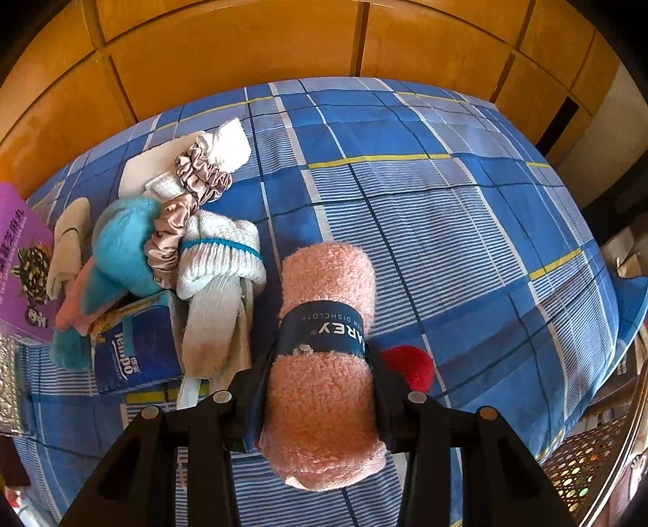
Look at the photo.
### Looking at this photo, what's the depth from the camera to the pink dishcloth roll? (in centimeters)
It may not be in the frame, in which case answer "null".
approximately 8.5 cm

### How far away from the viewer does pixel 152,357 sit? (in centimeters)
approximately 11.4 cm

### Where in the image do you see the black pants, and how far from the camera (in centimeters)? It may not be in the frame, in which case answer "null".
null

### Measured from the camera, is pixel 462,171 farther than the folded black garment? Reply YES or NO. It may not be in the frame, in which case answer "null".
null

